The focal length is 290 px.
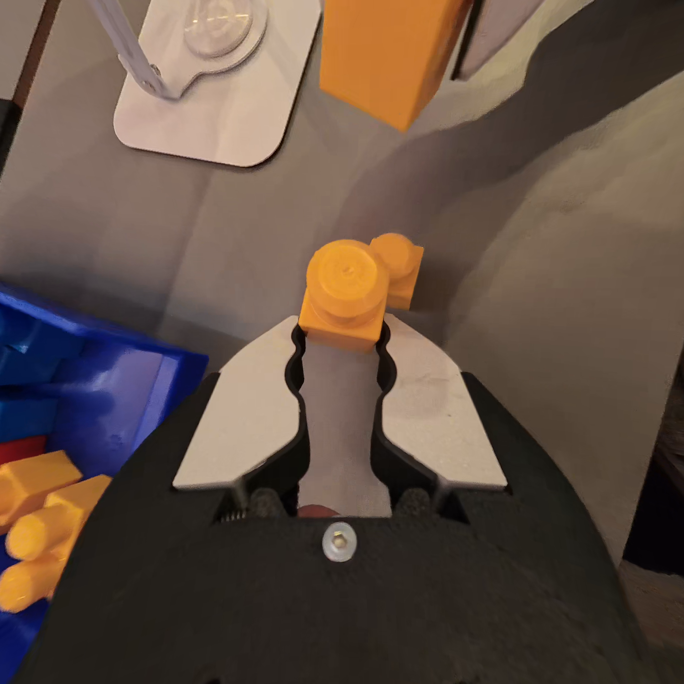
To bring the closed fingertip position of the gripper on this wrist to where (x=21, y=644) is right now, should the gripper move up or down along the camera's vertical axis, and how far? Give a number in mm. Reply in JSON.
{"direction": "down", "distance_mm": 197}

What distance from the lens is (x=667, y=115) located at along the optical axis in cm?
18.1

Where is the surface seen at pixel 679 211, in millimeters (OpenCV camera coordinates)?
(206, -80, 175)

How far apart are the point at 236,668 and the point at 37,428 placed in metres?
0.312

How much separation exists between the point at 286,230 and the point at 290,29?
0.167 meters

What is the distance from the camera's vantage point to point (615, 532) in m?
0.168

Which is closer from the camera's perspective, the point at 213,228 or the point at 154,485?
the point at 154,485

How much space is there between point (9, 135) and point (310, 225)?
0.350 m

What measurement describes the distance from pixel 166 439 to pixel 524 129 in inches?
10.61

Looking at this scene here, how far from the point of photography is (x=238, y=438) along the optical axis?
0.233 ft

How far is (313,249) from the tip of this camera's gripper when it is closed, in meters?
0.099

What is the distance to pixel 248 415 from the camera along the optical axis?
77mm

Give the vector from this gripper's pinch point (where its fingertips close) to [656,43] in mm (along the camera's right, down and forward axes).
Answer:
(203, -182, 42)

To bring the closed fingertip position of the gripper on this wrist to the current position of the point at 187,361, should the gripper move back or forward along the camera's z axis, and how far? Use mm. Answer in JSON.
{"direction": "forward", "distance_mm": 39}

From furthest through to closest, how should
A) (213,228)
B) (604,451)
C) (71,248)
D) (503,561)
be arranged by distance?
1. (71,248)
2. (213,228)
3. (604,451)
4. (503,561)

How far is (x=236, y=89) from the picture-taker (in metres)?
0.239

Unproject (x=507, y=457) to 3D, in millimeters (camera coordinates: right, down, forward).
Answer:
(39, 27, 67)

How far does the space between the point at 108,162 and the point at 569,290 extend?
391 mm

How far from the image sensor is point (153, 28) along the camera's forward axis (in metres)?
0.260

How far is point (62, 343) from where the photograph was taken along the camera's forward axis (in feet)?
0.758

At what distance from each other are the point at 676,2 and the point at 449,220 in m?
0.194

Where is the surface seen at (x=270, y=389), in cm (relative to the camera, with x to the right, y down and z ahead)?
(-2.1, 1.4, 8.5)

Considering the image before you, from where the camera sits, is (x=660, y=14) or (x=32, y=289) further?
(x=32, y=289)

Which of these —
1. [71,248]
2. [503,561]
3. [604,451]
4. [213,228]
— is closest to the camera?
[503,561]

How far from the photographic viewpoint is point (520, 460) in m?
0.066

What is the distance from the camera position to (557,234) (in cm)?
18.7

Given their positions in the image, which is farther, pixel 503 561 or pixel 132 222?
pixel 132 222
